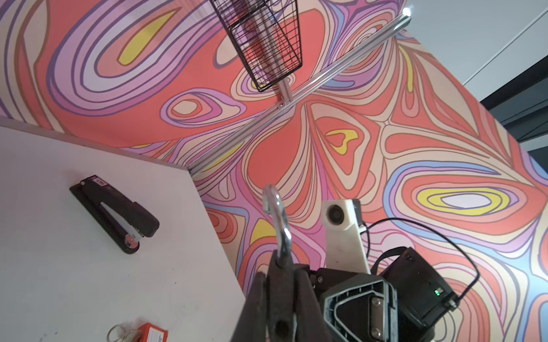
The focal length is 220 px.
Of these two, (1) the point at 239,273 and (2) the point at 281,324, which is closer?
(2) the point at 281,324

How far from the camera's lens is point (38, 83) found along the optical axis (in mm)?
361

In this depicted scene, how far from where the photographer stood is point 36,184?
344mm

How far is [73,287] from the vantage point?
31.9 centimetres

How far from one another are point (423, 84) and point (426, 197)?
1.176ft

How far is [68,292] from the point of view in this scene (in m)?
0.31

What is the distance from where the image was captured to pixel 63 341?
11.14 inches

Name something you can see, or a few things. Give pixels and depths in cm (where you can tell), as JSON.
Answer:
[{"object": "stapler", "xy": [114, 212], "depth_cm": 42.3}, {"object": "shackle", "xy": [279, 213]}]

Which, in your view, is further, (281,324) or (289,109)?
(289,109)

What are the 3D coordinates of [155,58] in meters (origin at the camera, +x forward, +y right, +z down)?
(0.434, -0.240, -0.214)

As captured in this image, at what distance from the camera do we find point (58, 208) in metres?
0.35

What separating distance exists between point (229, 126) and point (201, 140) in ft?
0.36

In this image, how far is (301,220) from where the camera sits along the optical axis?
0.75m

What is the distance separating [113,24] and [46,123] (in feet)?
0.76

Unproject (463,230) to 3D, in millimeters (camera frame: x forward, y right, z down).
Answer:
(637, 558, 164)

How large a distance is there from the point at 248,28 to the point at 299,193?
0.49m

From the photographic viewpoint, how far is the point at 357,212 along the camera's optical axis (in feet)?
0.83

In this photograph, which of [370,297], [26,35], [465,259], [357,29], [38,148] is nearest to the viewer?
[370,297]
